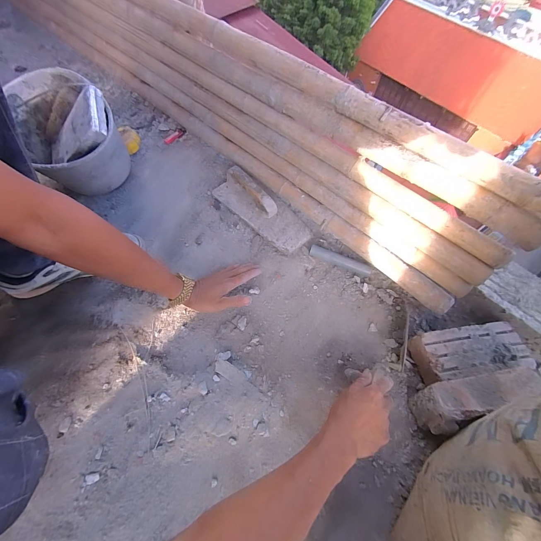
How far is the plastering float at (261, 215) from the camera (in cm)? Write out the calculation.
Edge pixels: (224, 181), (304, 245)
True size ≈ 26.0 cm
Size in the image = √((304 − 224)² + (245 − 181)²) = 102 px
Focal length ≈ 260 px
Distance = focal length × true size ÷ size in the image = 260 × 26.0 ÷ 102 = 66.3 cm
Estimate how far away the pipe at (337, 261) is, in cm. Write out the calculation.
Edge pixels: (310, 248), (370, 274)
True size ≈ 15.7 cm
Size in the image = √((370 − 310)² + (274 − 248)²) = 65 px
Distance = focal length × true size ÷ size in the image = 260 × 15.7 ÷ 65 = 62.8 cm
